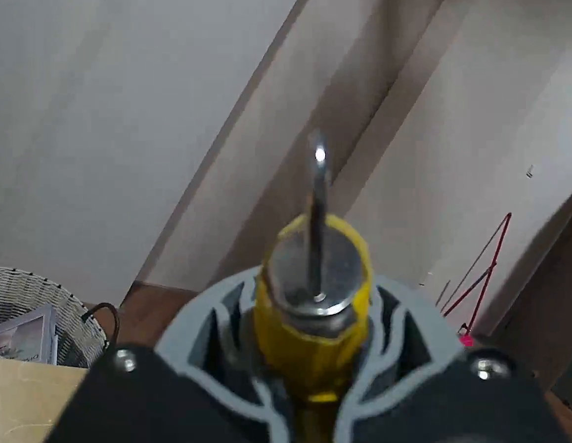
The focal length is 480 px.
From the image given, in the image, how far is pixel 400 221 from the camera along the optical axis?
2.447 meters

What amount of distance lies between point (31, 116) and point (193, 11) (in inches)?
25.19

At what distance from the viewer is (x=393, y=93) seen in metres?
2.186

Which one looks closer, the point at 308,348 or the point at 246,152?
the point at 308,348

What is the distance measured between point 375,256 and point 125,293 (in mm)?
1229

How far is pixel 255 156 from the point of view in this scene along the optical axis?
2.058m

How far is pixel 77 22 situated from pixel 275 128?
88.9cm

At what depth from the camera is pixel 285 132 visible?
206.6cm

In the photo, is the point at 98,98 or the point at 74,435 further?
the point at 98,98

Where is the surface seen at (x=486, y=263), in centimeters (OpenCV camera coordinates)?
(150.4, 35.5, 360.4)

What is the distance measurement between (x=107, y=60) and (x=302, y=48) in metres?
0.818

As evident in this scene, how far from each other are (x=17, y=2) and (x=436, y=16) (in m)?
1.739

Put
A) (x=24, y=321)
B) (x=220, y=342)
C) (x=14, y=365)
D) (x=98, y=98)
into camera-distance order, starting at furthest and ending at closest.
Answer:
(x=98, y=98) > (x=24, y=321) > (x=14, y=365) > (x=220, y=342)

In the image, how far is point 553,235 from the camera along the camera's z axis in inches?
157.21

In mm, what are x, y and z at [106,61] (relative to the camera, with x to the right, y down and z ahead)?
(-546, -463, 1386)

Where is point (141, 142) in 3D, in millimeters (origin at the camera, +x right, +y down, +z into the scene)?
(-483, -249, 1583)

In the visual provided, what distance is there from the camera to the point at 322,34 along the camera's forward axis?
1.900 metres

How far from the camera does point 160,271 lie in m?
2.136

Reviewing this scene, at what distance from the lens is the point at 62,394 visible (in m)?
0.448

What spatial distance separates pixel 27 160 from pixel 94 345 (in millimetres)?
779

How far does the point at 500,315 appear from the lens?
4.146 metres

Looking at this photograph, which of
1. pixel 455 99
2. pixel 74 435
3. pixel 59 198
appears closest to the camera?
pixel 74 435

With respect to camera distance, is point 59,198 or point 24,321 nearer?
point 24,321
